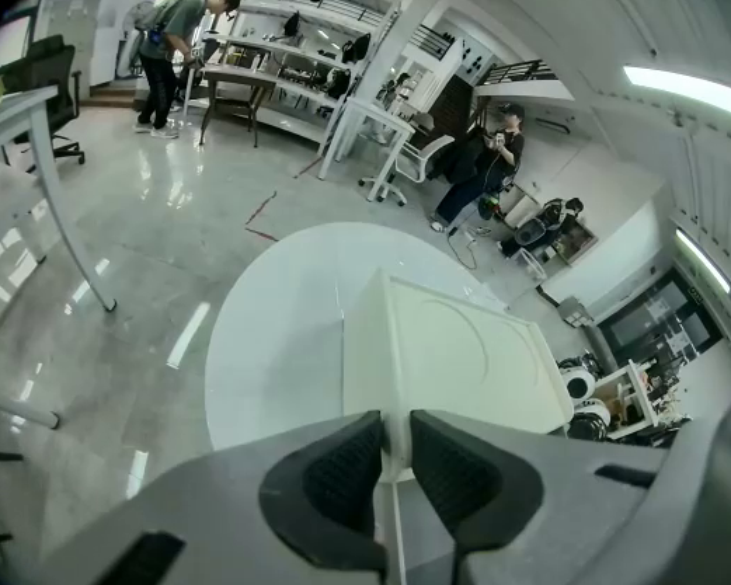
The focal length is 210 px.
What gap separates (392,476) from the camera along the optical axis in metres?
0.093

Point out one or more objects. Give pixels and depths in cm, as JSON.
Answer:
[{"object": "box", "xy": [432, 351], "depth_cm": 13.7}]

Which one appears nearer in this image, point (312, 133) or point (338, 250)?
point (338, 250)

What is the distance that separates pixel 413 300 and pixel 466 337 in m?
0.054

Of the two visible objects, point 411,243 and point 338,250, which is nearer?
point 338,250

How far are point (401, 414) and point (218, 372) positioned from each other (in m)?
0.137

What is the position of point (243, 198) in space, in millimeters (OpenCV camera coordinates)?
(-818, -628, 1286)

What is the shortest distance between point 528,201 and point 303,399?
452.3 cm

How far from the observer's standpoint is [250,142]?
1.799m

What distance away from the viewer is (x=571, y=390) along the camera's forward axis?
1.070 metres

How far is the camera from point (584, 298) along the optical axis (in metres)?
2.671

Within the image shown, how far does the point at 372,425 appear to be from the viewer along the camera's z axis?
0.309 feet

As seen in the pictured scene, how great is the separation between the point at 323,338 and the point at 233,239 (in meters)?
1.141

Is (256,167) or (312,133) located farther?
(312,133)

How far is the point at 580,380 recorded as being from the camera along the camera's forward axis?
105.1 centimetres

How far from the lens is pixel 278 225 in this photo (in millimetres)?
1266

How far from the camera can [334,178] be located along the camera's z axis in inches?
77.15

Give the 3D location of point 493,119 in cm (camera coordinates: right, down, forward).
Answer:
(279.3, -408.6, 364.4)
